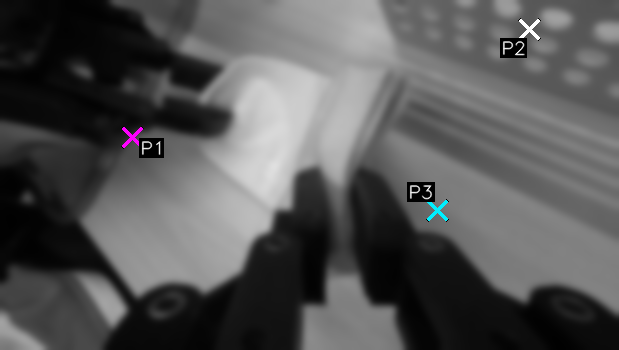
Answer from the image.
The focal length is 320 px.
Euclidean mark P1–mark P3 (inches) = 9.3
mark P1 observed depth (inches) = 10.1
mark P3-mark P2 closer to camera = mark P2
